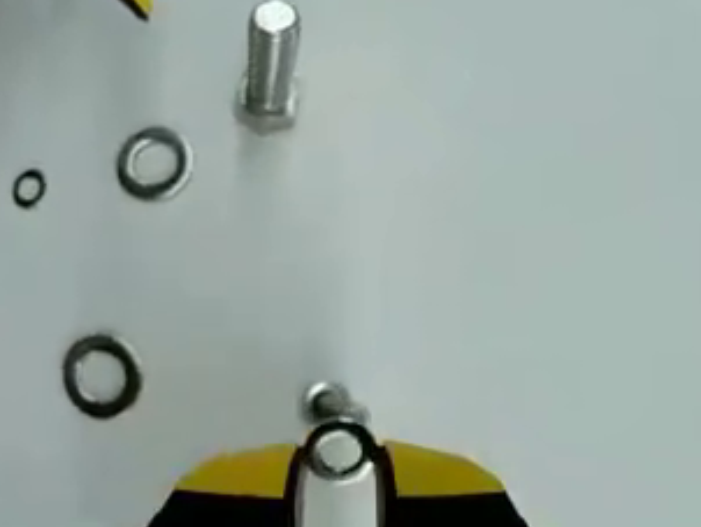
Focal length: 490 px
### If the small washer at (154, 138) were stacked directly on top of the large bolt at (268, 87), which way would the small washer at (154, 138) have to shift sideways in the image: right or left?
right

### After a quarter turn to the right, which edge would the small washer at (154, 138) be closer to, the top or bottom?
top

